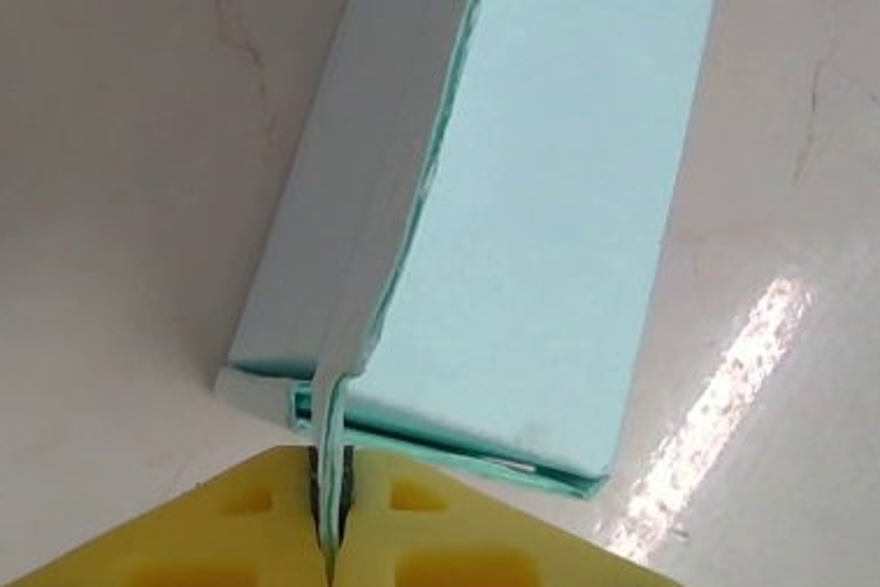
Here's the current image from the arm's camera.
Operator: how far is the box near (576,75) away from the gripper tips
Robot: about 6 cm
